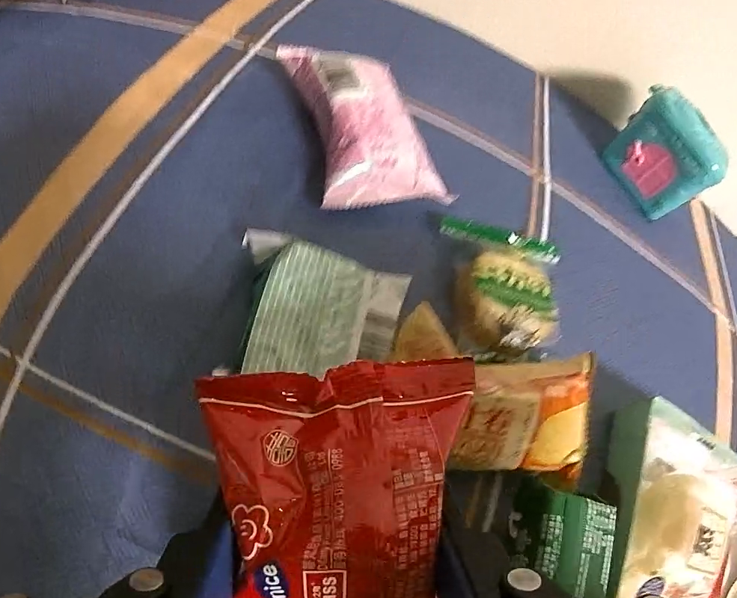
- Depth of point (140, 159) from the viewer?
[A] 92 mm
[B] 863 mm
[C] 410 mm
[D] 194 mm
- D
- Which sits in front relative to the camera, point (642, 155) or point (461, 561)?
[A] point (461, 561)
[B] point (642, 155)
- A
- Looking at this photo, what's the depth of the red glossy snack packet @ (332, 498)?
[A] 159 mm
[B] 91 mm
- B
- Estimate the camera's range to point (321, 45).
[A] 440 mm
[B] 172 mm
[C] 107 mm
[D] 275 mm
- D
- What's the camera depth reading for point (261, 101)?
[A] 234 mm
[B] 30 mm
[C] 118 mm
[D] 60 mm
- A
